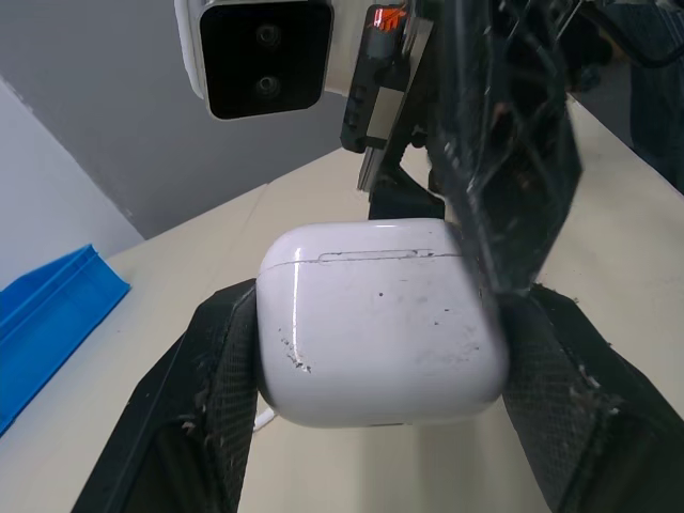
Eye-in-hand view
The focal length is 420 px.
depth margin the spot at x=661, y=206 over the case located at x=379, y=322: 16cm.
how much farther the spot at x=62, y=145 is than the spot at x=323, y=37: 73cm.
camera-to-spot at x=662, y=237 distance: 22cm.
measured distance the case located at x=379, y=322 to the spot at x=661, y=206: 24cm.
